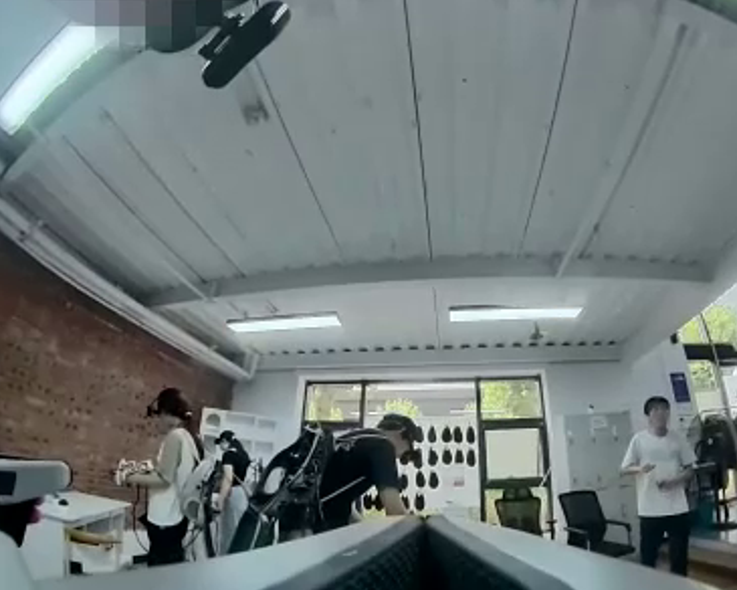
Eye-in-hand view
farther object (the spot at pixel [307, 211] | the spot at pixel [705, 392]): The spot at pixel [705, 392]
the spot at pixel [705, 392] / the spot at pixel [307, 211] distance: 5.9 meters
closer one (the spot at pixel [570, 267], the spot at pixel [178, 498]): The spot at pixel [178, 498]
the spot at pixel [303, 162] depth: 2.0 meters
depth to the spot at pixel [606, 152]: 1.5 meters
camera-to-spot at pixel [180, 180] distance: 2.1 meters
